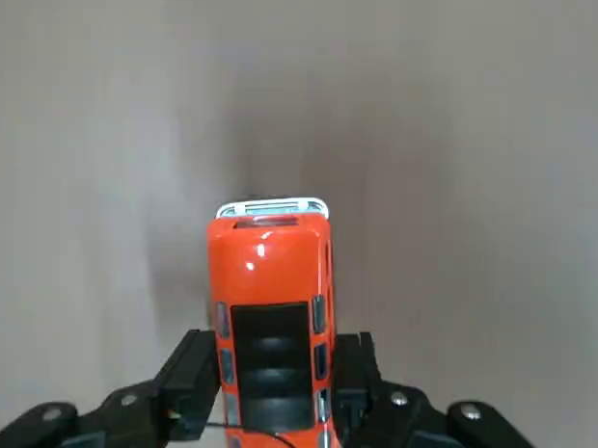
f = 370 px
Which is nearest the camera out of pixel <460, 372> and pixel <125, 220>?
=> pixel <125, 220>
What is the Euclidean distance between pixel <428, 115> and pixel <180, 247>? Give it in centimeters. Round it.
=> 14cm
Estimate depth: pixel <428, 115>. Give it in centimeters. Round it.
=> 18cm
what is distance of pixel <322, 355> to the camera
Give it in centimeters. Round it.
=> 12cm
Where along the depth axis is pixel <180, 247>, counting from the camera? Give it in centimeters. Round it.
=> 18cm
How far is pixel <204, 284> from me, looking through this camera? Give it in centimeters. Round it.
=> 18cm
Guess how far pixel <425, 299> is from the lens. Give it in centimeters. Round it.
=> 19cm
